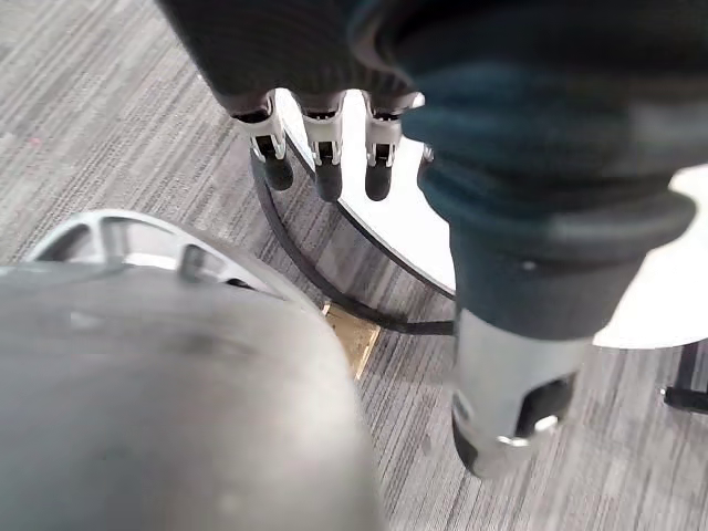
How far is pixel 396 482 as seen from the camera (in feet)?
1.919

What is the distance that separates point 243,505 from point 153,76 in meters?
0.699

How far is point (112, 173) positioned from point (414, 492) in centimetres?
74.3

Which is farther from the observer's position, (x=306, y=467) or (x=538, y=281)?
(x=306, y=467)

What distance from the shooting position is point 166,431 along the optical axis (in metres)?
0.130

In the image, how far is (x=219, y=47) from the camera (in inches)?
2.82

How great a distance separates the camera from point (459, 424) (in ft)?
0.388

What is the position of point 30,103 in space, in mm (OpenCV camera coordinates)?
(-535, -277, 531)

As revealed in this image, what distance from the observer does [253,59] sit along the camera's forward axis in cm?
7.5

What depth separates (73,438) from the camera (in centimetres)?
11.6

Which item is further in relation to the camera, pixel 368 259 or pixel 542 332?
pixel 368 259

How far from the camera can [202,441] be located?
5.27 inches

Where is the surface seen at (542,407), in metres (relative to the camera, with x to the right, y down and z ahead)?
(0.050, 0.037, 0.093)

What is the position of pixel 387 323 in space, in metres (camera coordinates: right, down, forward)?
(0.044, 0.086, 0.601)

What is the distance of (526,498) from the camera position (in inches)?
25.22

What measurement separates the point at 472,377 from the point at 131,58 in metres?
0.759

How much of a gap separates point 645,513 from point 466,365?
3.144 ft

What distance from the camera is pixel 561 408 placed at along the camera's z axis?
0.319ft

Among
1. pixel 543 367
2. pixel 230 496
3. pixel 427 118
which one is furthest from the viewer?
pixel 230 496

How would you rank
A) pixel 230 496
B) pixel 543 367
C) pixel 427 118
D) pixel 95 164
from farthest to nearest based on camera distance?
pixel 95 164
pixel 230 496
pixel 543 367
pixel 427 118

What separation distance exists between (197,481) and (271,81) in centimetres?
13.4

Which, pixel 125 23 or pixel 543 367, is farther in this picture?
pixel 125 23

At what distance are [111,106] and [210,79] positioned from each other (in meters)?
0.651
